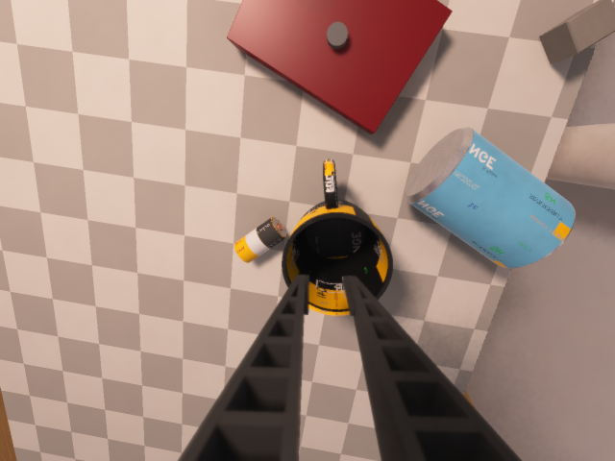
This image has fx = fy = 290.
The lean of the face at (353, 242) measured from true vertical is 90 deg.
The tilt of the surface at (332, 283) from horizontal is 86 deg.
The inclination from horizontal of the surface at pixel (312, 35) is 0 deg.
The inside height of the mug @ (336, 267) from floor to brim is 9 cm.
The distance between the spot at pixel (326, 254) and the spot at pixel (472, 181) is 15 cm.
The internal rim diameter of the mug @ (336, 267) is 7 cm.
